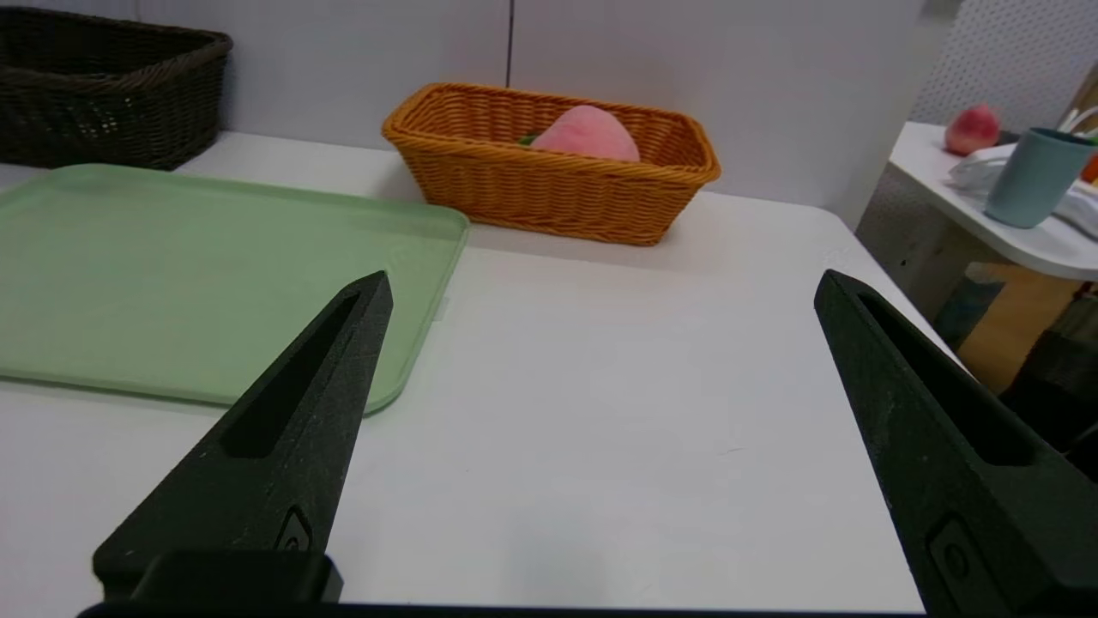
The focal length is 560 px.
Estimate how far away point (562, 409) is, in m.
0.34
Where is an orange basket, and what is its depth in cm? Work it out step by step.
Location: (566, 194)
Edges: (390, 142), (702, 185)
Size in the image = sqrt((702 - 390)^2 + (185 - 142)^2) = 315 px
Physical size: about 25.8 cm
Depth = focal length * physical size / size in the image = 560 * 25.8 / 315 = 45.9 cm
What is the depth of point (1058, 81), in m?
1.10
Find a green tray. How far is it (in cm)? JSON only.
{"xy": [173, 271], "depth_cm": 40.3}
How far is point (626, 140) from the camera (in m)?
0.51
